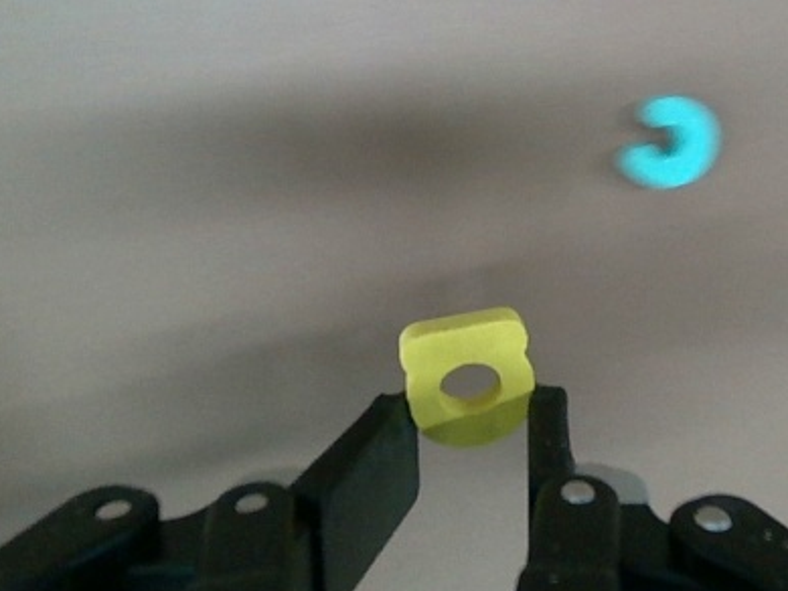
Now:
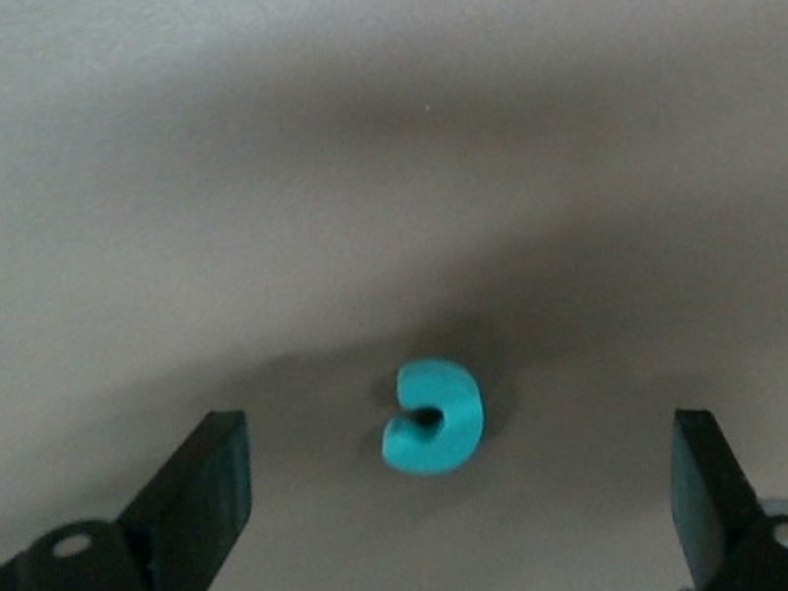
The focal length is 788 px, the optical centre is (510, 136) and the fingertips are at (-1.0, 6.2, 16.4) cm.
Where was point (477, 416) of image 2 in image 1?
[714, 141]
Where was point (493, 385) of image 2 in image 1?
[731, 117]
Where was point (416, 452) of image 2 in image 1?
[657, 164]
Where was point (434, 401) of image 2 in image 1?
[683, 122]
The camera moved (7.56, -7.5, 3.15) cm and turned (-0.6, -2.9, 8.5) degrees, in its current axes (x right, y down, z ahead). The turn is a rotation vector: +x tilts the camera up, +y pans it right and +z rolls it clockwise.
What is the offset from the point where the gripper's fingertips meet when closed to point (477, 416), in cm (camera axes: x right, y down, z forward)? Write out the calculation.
Same point in image 1: (714, 141)
Lens distortion: small
Corrected for the turn = (714, 141) rotated by (0.6, 2.9, -8.5) degrees = (755, 99)
Disparity in y = 99 − 416 = -317 px
Pixels from centre = 99 − 136 = -37 px
Depth = (focal length × move down − pixels from centre × move ahead) ÷ disparity = (788 × (-7.5) − (-37) × 3.15) ÷ (-317) = (-5910 − (-116.55)) ÷ (-317) = -5793.45 ÷ (-317) = 18.3 cm
Right of the camera = (x − centre x) × depth ÷ focal length = (477 − 510) × 18.3 ÷ 788 = -0.8 cm
Down from the camera = (y − centre y) × depth ÷ focal length = (416 − 136) × 18.3 ÷ 788 = 6.5 cm
From the fingertips = (right, down, depth) − fingertips = (-0.8, 6.5, 18.3) − (-1.0, 6.2, 16.4) = (0.2, 0.3, 1.9) cm
Would the fingertips close on that exact spot? no
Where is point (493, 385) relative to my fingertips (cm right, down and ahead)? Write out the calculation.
Same point in image 1: (731, 117)
Lens distortion: small
Corrected for the turn = (731, 117) rotated by (0.6, 2.9, -8.5) degrees = (769, 72)
Disparity in y = 72 − 385 = -313 px
Pixels from centre = 72 − 136 = -64 px
Depth = (focal length × move down − pixels from centre × move ahead) ÷ disparity = (788 × (-7.5) − (-64) × 3.15) ÷ (-313) = (-5910 − (-201.6)) ÷ (-313) = -5708.4 ÷ (-313) = 18.2 cm
Right of the camera = (x − centre x) × depth ÷ focal length = (493 − 510) × 18.2 ÷ 788 = -0.4 cm
Down from the camera = (y − centre y) × depth ÷ focal length = (385 − 136) × 18.2 ÷ 788 = 5.8 cm
From the fingertips = (right, down, depth) − fingertips = (-0.4, 5.8, 18.2) − (-1.0, 6.2, 16.4) = (0.6, -0.4, 1.8) cm
Would the fingertips close on that exact spot? no
